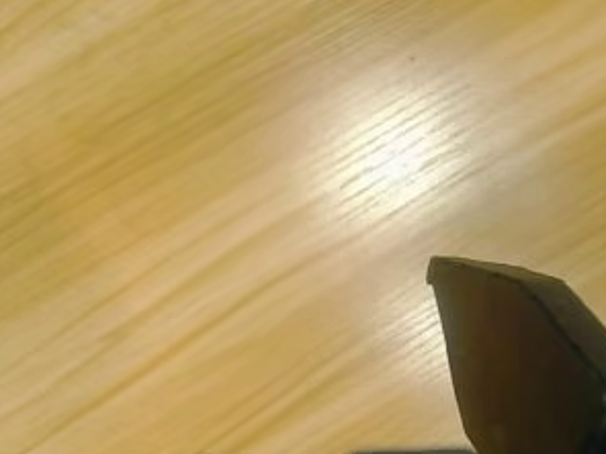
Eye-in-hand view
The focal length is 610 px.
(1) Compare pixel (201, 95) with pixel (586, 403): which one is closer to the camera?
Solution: pixel (586, 403)
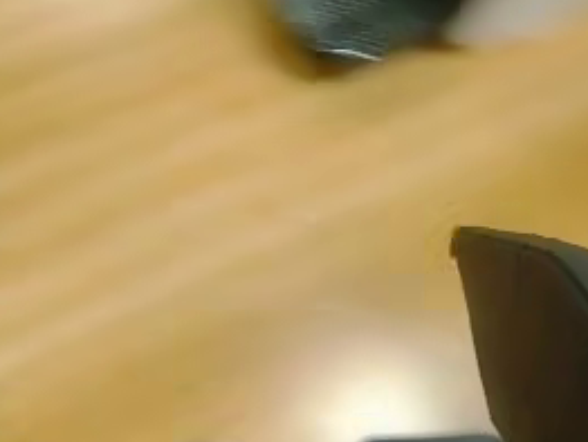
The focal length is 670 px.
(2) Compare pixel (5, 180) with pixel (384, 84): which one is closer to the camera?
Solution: pixel (5, 180)
